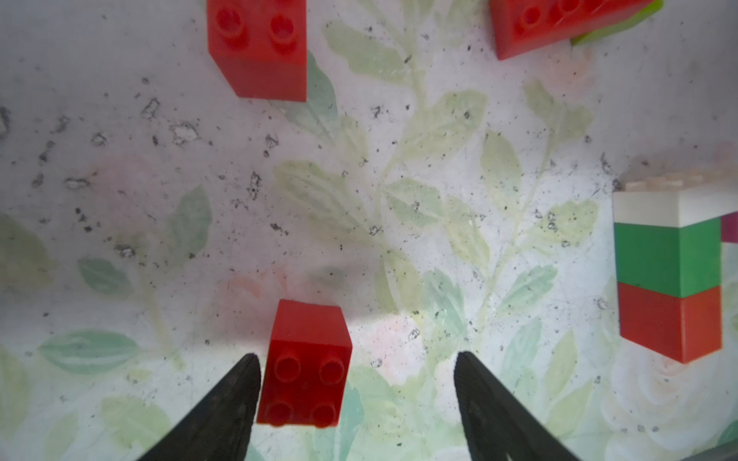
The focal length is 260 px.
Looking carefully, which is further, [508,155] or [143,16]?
[508,155]

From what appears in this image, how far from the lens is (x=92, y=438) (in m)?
0.12

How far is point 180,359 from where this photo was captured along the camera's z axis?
0.12 meters

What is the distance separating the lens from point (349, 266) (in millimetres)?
138

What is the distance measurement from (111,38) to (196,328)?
12.5 centimetres

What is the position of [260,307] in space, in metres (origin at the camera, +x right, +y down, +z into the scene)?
(-0.051, 0.040, 0.130)

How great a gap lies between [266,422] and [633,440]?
26.7 cm

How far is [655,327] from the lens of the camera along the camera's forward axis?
0.16 metres

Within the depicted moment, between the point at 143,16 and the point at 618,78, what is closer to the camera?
the point at 143,16

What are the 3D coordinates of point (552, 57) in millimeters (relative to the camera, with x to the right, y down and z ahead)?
(114, -92, 154)

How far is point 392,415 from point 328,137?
15.0cm

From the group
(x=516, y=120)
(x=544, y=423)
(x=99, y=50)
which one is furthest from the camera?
(x=544, y=423)

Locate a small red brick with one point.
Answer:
[306,367]

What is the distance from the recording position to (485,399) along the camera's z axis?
7.7 cm

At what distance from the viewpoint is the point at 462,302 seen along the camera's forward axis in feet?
0.50

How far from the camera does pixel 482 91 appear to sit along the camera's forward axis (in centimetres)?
14.6

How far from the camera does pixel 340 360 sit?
96mm

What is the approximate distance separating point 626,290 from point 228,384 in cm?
23.5
